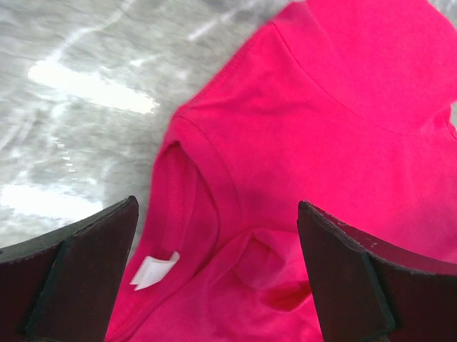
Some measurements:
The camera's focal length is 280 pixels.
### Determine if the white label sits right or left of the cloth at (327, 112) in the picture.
Left

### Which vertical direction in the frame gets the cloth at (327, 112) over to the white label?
Down

